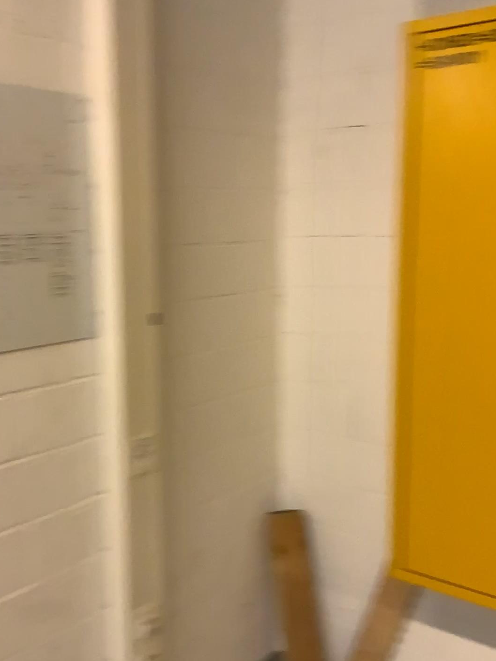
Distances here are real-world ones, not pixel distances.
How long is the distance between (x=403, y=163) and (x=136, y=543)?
1.19 m

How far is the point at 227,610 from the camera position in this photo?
2.42 meters

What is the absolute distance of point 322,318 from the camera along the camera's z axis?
2.21 meters

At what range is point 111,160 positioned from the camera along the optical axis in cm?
174

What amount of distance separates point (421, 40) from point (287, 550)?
151 cm

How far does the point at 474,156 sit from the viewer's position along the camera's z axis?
62.6 inches

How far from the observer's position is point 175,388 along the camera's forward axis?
2118 millimetres

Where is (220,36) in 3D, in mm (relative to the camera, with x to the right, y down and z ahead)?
(-78, -833, 2141)

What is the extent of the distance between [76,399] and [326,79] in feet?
3.66

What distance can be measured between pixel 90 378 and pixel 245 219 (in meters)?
0.78

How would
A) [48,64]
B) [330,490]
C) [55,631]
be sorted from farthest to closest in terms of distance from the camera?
1. [330,490]
2. [55,631]
3. [48,64]

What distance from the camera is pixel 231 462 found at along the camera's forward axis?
235cm

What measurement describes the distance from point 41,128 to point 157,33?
504mm

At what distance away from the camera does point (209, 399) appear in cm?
226

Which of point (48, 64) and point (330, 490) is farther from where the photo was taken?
point (330, 490)

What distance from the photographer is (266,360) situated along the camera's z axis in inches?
92.6

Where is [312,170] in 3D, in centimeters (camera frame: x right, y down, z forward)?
(18, -46, 217)

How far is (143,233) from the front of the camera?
6.39 ft

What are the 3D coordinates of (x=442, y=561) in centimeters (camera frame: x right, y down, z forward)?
(45, 53, 174)

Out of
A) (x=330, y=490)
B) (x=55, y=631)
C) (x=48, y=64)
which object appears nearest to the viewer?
(x=48, y=64)

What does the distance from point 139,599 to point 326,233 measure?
115 centimetres

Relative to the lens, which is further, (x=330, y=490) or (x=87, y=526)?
(x=330, y=490)
